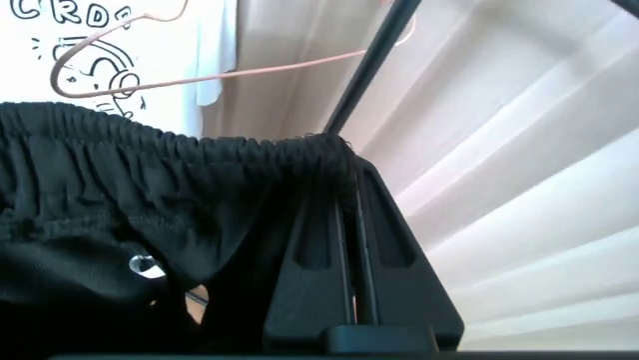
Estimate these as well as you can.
Seen from the camera, of the surface at (119, 32) and the surface at (484, 144) the further one is the surface at (484, 144).
When the surface at (134, 16) and the surface at (507, 235) are compared by distance to the camera, the closer is the surface at (134, 16).
The image puts the surface at (58, 53) at a depth of 51.0 cm.
The depth of the surface at (483, 60) is 50.4 cm.
The real-world distance between the surface at (445, 53) and the surface at (507, 235) is approximately 45.6 cm.
